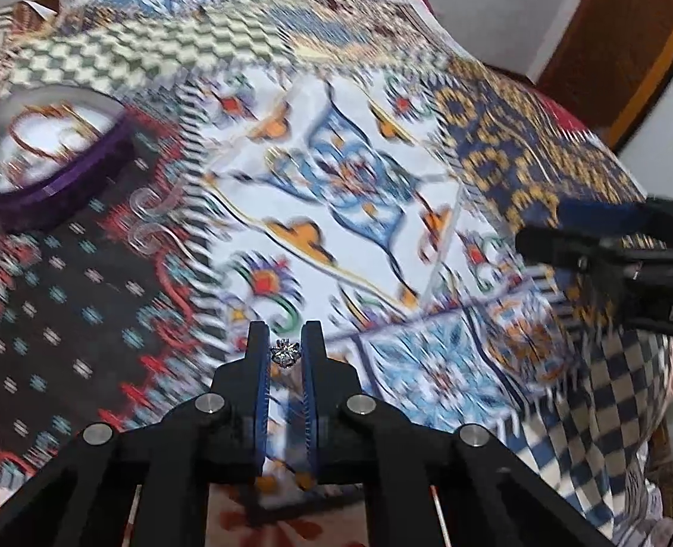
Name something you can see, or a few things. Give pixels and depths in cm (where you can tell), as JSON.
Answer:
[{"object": "quilt", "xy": [346, 191], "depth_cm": 22.5}, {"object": "tiny sparkly ring", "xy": [285, 352]}, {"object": "box", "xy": [60, 156], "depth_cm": 14.9}]

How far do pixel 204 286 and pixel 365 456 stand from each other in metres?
0.114

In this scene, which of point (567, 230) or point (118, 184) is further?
point (118, 184)

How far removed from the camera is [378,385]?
6.21 inches

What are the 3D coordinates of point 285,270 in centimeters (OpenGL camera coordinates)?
(-2.5, 0.1, -17.8)

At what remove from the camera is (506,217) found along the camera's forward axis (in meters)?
0.238

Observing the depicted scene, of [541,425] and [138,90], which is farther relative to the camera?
[138,90]

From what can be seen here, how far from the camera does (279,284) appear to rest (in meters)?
0.173

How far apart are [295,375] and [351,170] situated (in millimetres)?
147

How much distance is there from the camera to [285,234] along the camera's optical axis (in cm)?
19.0

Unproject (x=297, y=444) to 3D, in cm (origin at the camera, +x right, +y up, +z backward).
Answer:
(-1.3, -6.7, -13.1)

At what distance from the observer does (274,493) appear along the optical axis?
0.119m

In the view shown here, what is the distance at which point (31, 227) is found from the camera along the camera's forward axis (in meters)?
0.144

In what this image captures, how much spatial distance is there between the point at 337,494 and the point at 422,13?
810mm

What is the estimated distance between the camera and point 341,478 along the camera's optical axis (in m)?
0.070

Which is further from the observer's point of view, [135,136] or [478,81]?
[478,81]

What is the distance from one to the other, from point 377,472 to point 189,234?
14.7 cm

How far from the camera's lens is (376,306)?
181 mm
